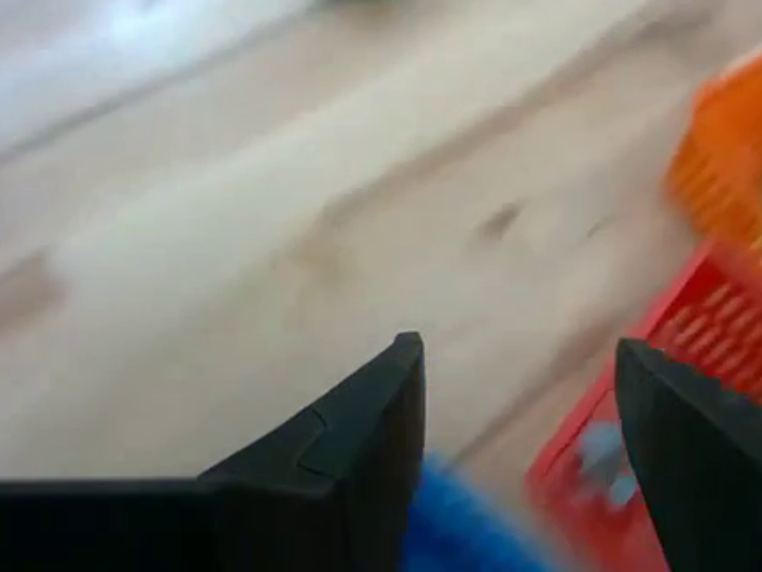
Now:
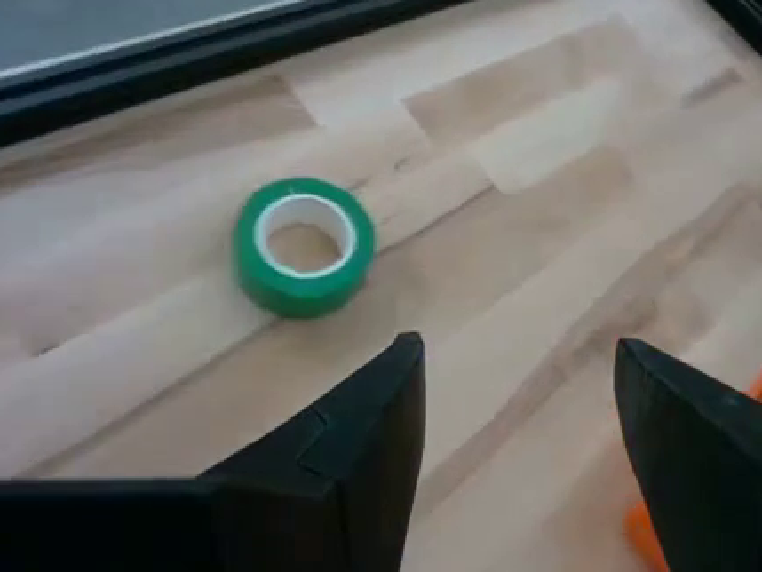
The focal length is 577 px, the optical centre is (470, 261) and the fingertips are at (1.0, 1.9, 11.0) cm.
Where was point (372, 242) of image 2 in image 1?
out of view
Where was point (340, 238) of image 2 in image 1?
out of view
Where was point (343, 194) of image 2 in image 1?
out of view
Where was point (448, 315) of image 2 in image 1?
[503, 0]
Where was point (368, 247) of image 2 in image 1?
out of view
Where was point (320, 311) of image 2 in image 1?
out of view
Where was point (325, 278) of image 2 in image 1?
out of view
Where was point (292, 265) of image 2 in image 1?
out of view
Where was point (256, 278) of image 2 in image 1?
out of view
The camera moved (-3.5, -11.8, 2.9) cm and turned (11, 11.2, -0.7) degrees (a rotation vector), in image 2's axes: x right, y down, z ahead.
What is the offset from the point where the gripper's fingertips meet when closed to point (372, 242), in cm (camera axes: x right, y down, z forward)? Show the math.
Same point in image 1: out of view, so can't triangulate
Depth: about 28.9 cm
Right of the camera = (x - centre x) * depth / focal length = (372 - 470) * 28.9 / 577 = -4.9 cm
Down from the camera = (y - centre y) * depth / focal length = (242 - 261) * 28.9 / 577 = -1.0 cm
From the fingertips = (right, down, depth) - fingertips = (-4.9, -1.0, 28.9) - (1.0, 1.9, 11.0) = (-5.9, -2.9, 17.9) cm
Would the fingertips close on that exact spot? no
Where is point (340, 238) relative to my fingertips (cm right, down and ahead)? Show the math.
Same point in image 1: out of view, so can't triangulate
Depth: about 30.2 cm
Right of the camera = (x - centre x) * depth / focal length = (340 - 470) * 30.2 / 577 = -6.8 cm
Down from the camera = (y - centre y) * depth / focal length = (238 - 261) * 30.2 / 577 = -1.2 cm
From the fingertips = (right, down, depth) - fingertips = (-6.8, -1.2, 30.2) - (1.0, 1.9, 11.0) = (-7.8, -3.1, 19.2) cm
Would the fingertips close on that exact spot? no
